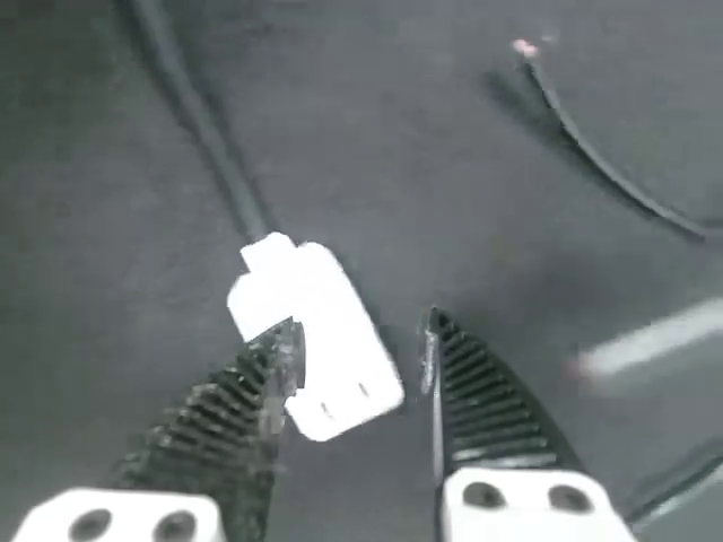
For my depth test, please say which of the spot at pixel 244,426 and the spot at pixel 633,137 is the farther object.
the spot at pixel 633,137
Check if the spot at pixel 566,519 is closer to camera than the spot at pixel 372,171. Return a boolean.
true
Depth reading at the spot at pixel 467,110 (centimeters)? Roughly is fine. Don't use digits.
fourteen centimetres
The spot at pixel 319,315 or the spot at pixel 271,344, which one's closer?
the spot at pixel 271,344
